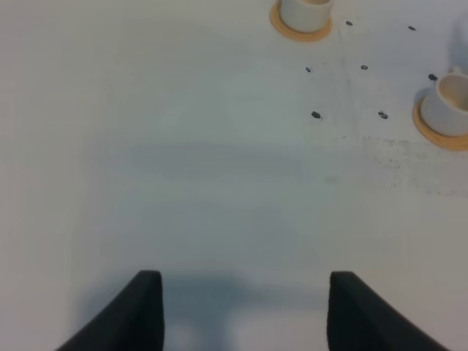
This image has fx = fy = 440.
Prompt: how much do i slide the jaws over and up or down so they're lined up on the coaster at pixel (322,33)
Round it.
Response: right 9 cm, up 3 cm

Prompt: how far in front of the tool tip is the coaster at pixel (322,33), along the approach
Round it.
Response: around 41 cm

